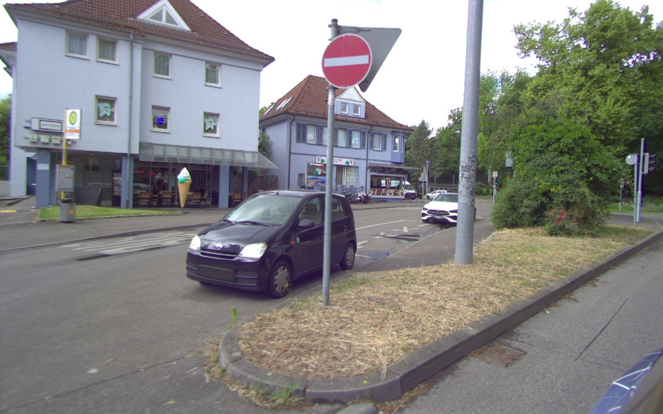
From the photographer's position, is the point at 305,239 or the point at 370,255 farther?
the point at 370,255

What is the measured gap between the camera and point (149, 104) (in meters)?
20.1

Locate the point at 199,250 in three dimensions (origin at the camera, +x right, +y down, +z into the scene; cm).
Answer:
(-187, 59, 538)

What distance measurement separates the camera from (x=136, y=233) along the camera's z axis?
11548 mm

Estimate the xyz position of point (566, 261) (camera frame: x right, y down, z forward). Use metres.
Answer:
(4.52, 1.00, 7.56)

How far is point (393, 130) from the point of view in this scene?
38115 mm

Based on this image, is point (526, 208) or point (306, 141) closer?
point (526, 208)

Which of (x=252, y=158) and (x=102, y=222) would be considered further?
(x=252, y=158)

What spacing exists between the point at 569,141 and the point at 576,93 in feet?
29.7

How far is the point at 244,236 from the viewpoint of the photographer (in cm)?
507

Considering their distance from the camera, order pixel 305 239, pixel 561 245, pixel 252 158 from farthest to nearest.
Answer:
pixel 252 158 > pixel 561 245 > pixel 305 239

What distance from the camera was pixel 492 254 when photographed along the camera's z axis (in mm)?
7900

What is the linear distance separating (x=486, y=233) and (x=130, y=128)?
56.3ft

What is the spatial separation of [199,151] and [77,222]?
397 inches

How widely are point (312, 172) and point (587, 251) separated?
26.9m

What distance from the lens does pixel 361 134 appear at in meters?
36.2

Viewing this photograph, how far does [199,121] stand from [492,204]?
16000mm

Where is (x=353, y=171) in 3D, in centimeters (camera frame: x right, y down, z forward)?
(208, -325, 3647)

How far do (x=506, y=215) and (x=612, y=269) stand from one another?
18.9 ft

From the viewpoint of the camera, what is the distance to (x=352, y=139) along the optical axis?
117 ft

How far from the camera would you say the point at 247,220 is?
5767mm

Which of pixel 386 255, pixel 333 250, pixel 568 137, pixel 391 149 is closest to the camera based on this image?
pixel 333 250

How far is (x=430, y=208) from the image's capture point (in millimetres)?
18099
